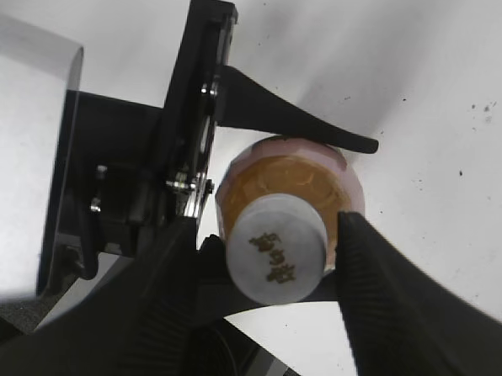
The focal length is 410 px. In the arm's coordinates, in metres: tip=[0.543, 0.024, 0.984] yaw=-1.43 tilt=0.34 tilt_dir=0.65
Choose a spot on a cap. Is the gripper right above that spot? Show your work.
Cap: pixel (277, 252)
Spot straight below the gripper: (267, 244)
Offset right in the picture ≈ 0.005 m
Offset up in the picture ≈ 0.003 m
Picture right, in the arm's axes = (cos(yaw), sin(yaw)) = (cos(-1.43), sin(-1.43)) = (0.140, -0.990)
Picture up, in the arm's axes = (-sin(yaw), cos(yaw)) = (0.990, 0.140)
Move = offset right × picture right + offset up × picture up = 0.005 × (0.140, -0.990) + 0.003 × (0.990, 0.140) = (0.004, -0.005) m
New position = tip + move = (0.543, 0.024) + (0.004, -0.005) = (0.547, 0.019) m
Distance to move = √(0.004² + (-0.005)²) = 0.006 m
Lined up (within 0.02 m)? 0.006 < 0.02, so yes
